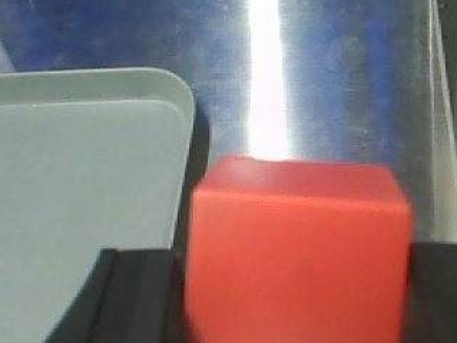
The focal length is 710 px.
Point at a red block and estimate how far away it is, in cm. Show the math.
Pixel: (298, 244)
Opposite edges: (188, 274), (402, 294)
Size in the image = √((402 - 188)² + (294 - 274)²) = 215 px
Physical size ≈ 3.1 cm
Depth = focal length × physical size / size in the image = 710 × 3.1 / 215 = 10.2 cm
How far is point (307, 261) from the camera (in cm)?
10.2
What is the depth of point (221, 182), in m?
0.105
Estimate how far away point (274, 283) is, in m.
0.102
